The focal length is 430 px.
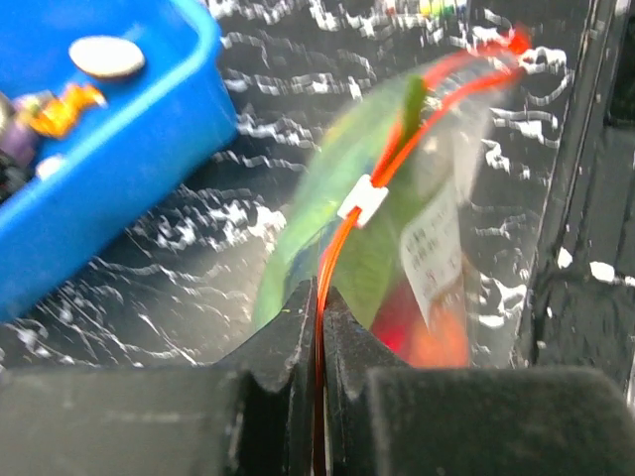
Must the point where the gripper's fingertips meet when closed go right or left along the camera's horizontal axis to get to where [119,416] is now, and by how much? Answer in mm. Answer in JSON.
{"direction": "left", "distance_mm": 16}

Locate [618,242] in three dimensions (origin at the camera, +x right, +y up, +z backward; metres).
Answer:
(0.237, -0.003, -0.329)

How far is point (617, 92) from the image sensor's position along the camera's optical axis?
0.37 m

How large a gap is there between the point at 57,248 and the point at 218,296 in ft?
0.52

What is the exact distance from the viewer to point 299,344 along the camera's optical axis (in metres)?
0.09

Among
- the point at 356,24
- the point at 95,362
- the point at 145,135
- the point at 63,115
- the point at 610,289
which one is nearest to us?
the point at 610,289

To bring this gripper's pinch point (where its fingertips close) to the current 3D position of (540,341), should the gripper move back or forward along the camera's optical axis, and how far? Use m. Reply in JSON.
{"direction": "forward", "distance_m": 0.172}

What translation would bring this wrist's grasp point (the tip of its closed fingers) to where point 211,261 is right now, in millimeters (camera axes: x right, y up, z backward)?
(-102, -2, -267)

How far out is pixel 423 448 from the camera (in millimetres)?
30

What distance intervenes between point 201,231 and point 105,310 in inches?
4.89

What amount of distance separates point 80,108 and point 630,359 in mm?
611

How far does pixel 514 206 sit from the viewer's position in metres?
0.36

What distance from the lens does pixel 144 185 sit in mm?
420

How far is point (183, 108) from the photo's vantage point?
37.5 cm

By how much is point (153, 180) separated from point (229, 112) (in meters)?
0.10

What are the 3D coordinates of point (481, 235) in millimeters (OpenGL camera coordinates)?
(138, 2, -357)

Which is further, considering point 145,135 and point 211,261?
point 211,261

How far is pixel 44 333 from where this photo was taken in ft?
1.44

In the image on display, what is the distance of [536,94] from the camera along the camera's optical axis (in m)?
0.39

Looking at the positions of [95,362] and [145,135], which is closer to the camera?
[145,135]

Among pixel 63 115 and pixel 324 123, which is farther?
pixel 63 115

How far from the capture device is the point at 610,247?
329 millimetres

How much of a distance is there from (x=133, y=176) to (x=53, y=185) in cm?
7.5

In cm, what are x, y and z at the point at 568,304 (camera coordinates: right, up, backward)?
(19.3, -5.2, -32.4)

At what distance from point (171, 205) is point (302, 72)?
20.0 centimetres

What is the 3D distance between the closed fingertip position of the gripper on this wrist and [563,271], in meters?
0.27

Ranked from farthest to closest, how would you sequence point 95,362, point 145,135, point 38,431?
point 95,362 > point 145,135 > point 38,431
